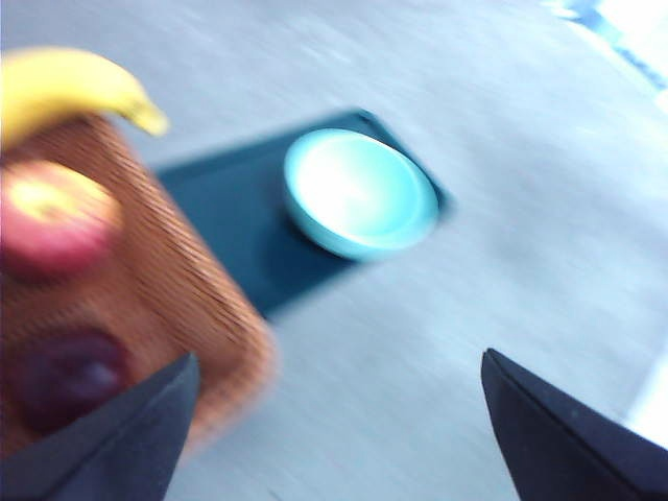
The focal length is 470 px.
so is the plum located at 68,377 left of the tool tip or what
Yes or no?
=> yes
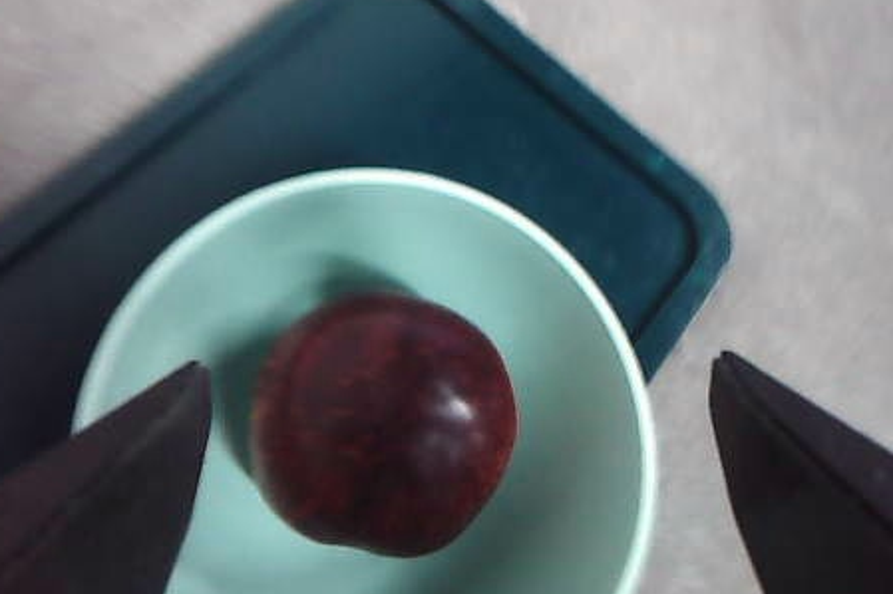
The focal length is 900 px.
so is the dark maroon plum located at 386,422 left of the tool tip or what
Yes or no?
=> yes
